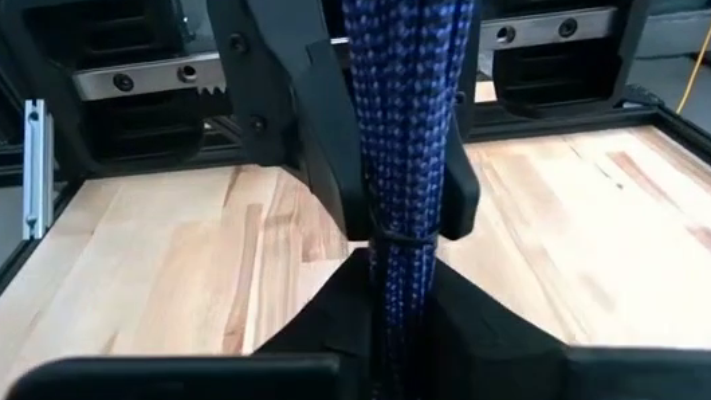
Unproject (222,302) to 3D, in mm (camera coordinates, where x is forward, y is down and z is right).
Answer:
(360, 85, -111)

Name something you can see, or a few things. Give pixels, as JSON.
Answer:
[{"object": "thin black tie", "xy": [400, 235]}]

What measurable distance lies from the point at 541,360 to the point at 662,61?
351.3 cm

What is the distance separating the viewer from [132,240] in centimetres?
42.6

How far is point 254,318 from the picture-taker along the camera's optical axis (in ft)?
1.134

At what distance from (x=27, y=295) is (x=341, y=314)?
42.5 cm

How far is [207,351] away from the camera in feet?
1.061

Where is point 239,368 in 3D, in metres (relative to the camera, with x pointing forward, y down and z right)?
(0.034, 0.013, -0.009)

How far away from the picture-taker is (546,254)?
0.385 meters

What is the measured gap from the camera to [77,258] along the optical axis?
1.349 ft

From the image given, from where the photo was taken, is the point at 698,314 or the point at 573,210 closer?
the point at 698,314

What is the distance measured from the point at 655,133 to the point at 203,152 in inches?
21.84

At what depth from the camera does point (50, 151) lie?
1.516 ft

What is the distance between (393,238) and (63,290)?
1.335 ft

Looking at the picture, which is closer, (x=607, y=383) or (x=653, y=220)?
(x=607, y=383)

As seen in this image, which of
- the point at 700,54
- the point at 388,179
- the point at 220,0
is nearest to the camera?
the point at 388,179

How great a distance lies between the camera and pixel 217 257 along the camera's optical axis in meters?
0.403

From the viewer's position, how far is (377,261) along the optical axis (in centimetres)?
8.0
